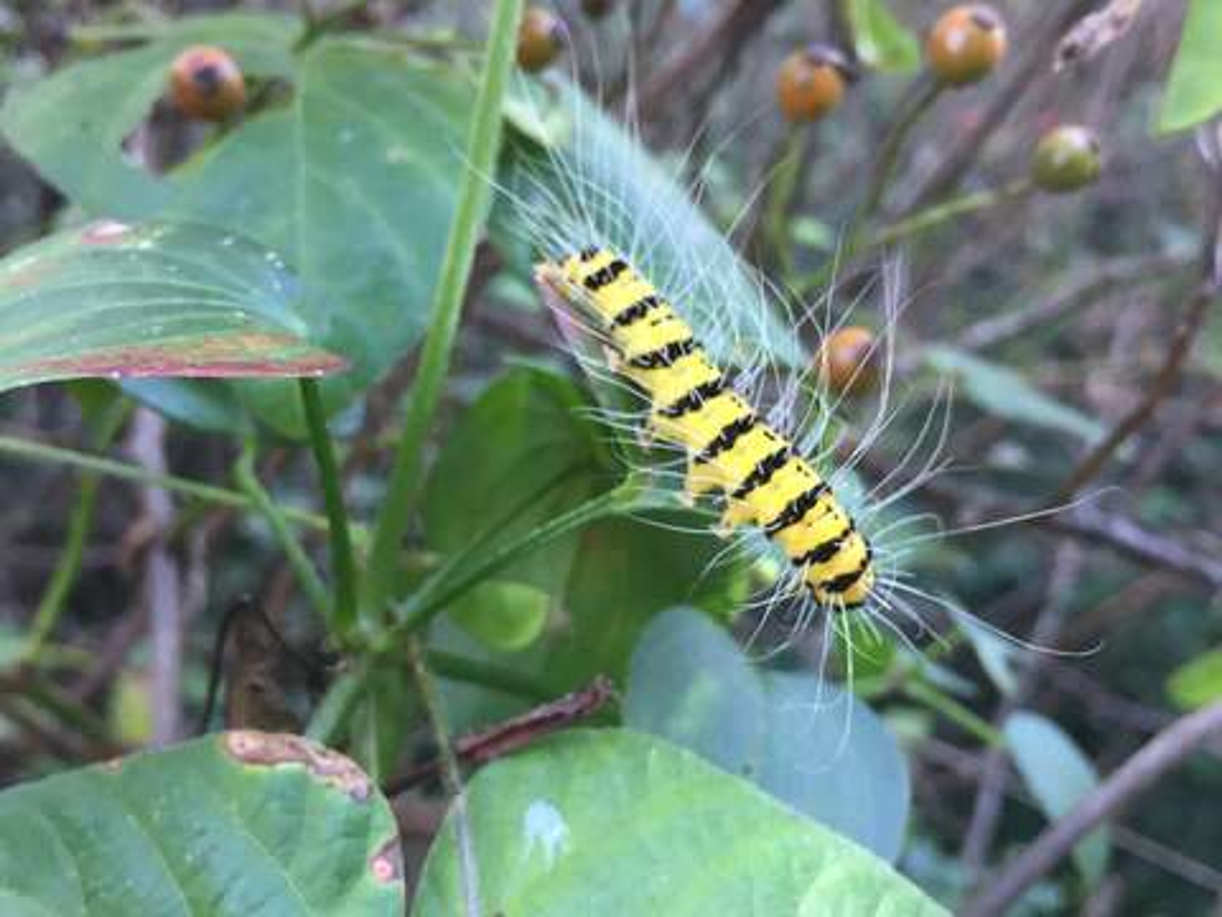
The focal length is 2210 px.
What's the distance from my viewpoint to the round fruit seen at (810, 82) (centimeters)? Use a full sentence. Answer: From the look of it, the round fruit seen at (810, 82) is 21.0 centimetres from the camera.
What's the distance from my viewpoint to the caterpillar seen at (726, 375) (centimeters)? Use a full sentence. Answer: From the look of it, the caterpillar seen at (726, 375) is 18.0 centimetres from the camera.
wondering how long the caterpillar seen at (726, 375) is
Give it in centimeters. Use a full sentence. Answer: The actual length of the caterpillar seen at (726, 375) is close to 6.2 centimetres.
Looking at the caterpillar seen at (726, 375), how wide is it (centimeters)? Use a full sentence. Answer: To grasp the caterpillar seen at (726, 375), the gripper must open about 2.7 centimetres.
